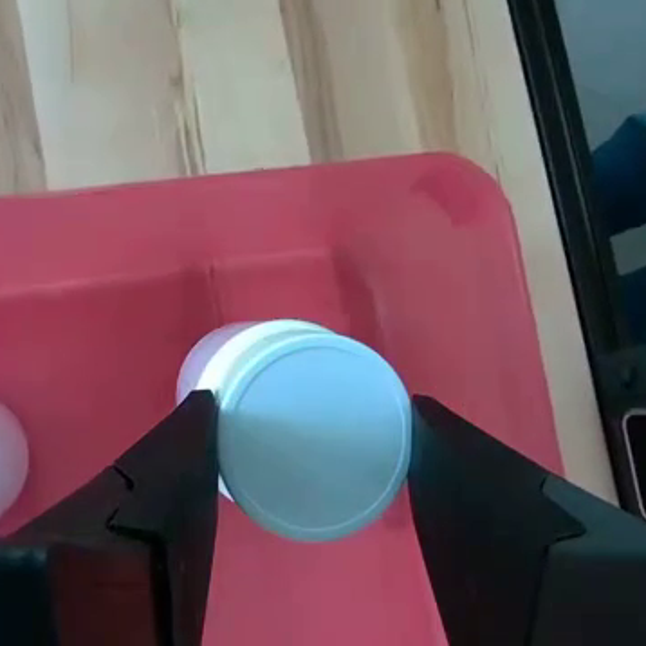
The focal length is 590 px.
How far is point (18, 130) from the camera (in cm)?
18.4
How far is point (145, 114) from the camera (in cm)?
19.3
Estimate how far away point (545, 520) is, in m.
0.063
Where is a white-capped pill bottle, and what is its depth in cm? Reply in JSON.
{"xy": [313, 435], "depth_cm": 9.7}
